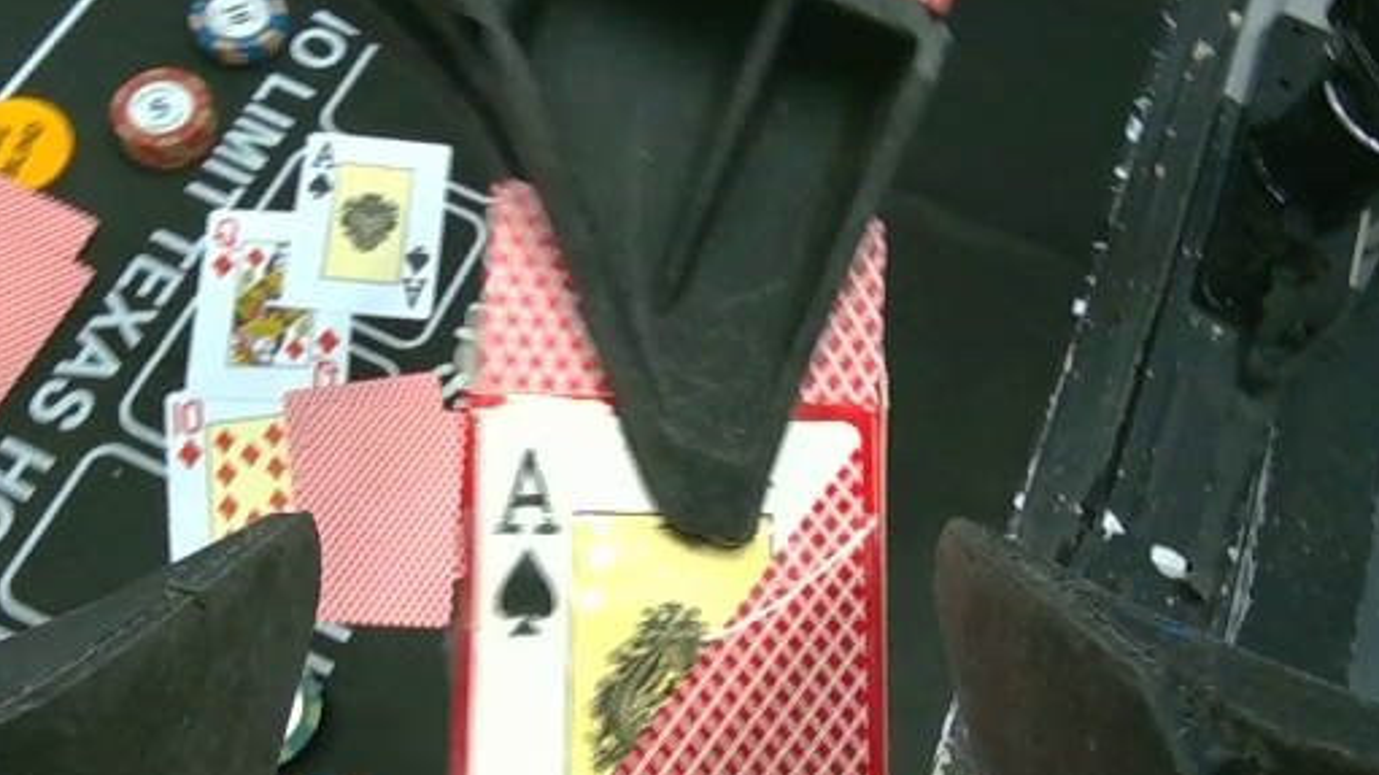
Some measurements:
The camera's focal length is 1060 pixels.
1. Looking at the picture, what's the actual width of the thin card located at column 368, row 244 in centimeters?
~6.1cm
2. What's the camera depth reading for the thin card located at column 368, row 244 in centimeters?
~45.7cm
